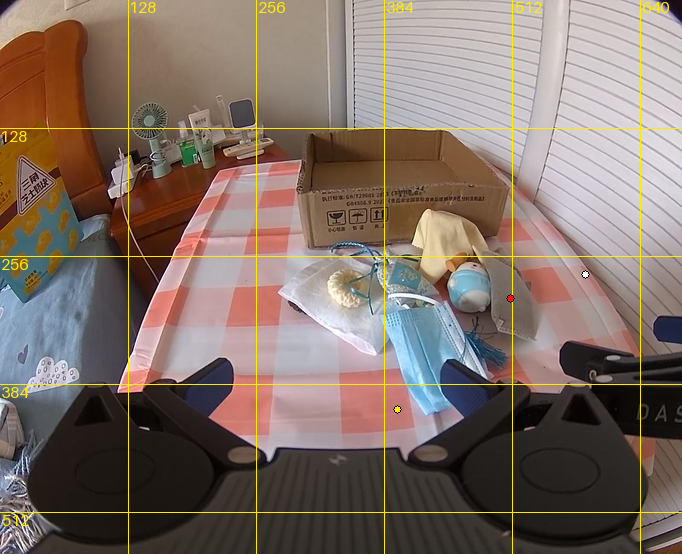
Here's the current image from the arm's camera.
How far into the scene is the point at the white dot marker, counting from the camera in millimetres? 330 mm.
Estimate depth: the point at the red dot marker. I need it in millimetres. 270 mm.
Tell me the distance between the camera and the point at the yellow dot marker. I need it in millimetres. 234 mm.
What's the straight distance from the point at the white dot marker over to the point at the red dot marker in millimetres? 180 mm.
